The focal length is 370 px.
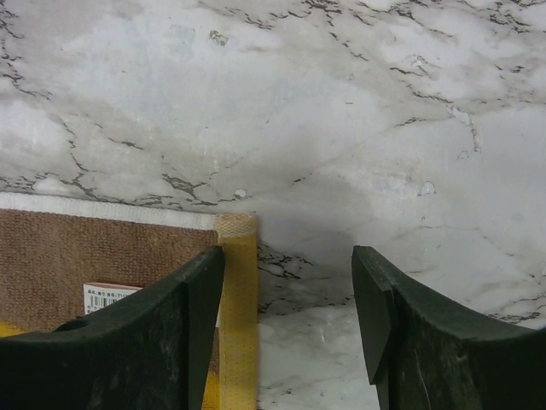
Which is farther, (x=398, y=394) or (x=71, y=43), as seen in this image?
(x=71, y=43)

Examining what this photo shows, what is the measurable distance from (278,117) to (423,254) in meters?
0.09

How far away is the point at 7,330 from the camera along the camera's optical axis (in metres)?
0.17

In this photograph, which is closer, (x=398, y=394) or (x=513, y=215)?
(x=398, y=394)

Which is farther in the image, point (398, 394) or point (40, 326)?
point (40, 326)

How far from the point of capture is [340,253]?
15.8 cm

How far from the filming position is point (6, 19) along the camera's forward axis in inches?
5.95

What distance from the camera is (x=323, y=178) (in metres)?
0.15

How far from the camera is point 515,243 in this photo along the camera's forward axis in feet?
0.51

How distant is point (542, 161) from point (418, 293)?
10.9cm

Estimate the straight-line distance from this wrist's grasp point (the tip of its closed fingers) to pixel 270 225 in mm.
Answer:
15

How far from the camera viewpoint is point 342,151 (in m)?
0.15

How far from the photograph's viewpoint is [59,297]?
16.4 centimetres

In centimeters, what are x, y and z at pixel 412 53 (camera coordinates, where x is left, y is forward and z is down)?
(-5.7, 14.7, -6.2)

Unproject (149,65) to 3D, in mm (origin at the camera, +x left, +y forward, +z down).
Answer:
(49, 151, -55)

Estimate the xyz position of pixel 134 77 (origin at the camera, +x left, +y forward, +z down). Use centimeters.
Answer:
(5.5, 15.2, -5.1)

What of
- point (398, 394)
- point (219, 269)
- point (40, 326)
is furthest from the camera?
point (40, 326)

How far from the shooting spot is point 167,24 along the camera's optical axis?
0.15 meters

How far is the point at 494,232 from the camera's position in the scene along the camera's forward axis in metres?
0.15

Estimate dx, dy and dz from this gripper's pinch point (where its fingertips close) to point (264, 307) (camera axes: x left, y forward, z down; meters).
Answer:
(0.010, 0.013, 0.025)

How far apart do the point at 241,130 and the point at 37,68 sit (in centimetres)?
8.2

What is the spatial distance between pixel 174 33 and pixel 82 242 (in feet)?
0.31

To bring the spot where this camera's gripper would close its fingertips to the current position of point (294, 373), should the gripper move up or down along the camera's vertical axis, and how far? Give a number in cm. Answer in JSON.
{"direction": "down", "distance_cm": 5.7}

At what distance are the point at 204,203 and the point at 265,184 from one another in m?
0.03

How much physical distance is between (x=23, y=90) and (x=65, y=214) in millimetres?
51

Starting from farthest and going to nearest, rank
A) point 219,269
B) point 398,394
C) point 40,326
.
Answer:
1. point 40,326
2. point 219,269
3. point 398,394

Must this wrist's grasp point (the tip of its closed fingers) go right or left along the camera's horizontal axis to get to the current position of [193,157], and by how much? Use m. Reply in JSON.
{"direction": "left", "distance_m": 0.039}
